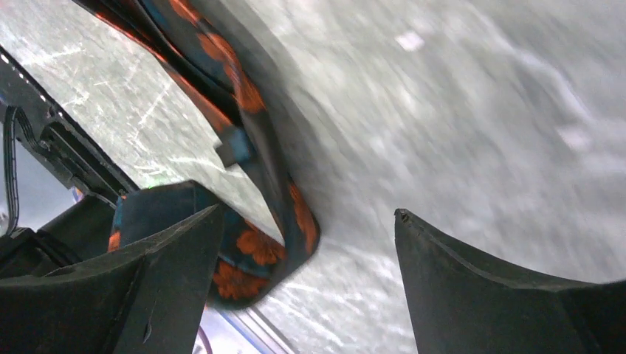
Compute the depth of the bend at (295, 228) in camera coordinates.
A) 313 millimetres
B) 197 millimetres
B
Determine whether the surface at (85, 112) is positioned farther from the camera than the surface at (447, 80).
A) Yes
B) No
A
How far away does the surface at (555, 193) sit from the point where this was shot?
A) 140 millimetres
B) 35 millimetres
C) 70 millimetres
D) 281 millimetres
A
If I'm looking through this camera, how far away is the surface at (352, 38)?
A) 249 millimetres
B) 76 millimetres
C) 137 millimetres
C
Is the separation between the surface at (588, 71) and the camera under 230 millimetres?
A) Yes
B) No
A
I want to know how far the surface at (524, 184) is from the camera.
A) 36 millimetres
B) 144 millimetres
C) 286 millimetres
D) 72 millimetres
B
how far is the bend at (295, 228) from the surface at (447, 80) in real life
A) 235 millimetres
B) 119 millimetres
B
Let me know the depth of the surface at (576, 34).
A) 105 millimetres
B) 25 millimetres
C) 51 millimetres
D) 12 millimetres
A
